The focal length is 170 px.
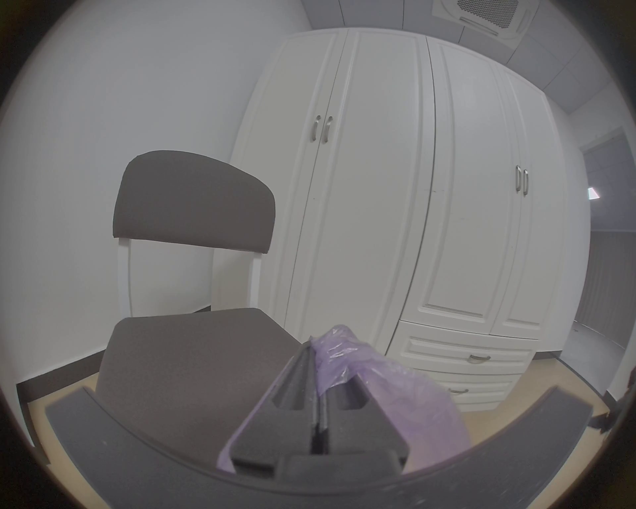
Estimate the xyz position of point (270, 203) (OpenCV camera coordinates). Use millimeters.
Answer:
(-130, -142, 452)

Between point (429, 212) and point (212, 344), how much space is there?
0.662 metres

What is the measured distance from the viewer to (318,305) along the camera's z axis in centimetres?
59.8

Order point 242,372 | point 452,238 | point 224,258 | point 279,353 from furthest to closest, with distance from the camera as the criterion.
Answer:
point 224,258 > point 452,238 > point 279,353 > point 242,372

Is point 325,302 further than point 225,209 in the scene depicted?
Yes

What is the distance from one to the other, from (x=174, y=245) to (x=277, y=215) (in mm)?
549

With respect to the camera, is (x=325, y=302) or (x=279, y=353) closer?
(x=279, y=353)

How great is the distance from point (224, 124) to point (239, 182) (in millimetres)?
556

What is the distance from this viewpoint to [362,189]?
0.526 meters

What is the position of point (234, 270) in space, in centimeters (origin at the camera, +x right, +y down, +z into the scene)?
(-34.9, 6.3, 67.9)

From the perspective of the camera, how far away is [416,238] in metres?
0.498

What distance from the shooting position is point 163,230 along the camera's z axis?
27.7 cm

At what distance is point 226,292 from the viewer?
2.312 ft

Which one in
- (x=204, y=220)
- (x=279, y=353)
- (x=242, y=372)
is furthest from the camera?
(x=204, y=220)

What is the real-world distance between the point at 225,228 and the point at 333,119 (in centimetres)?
53.5

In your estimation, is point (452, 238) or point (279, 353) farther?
point (452, 238)

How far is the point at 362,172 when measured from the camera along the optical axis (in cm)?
52.1

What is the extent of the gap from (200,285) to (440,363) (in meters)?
1.230

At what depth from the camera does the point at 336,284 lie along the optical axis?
1.886ft

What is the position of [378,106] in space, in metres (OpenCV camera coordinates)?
(0.220, -0.537, 0.480)

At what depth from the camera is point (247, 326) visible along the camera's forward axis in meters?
0.357

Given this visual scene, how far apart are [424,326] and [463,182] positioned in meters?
0.506

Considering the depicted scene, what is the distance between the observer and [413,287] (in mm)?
512
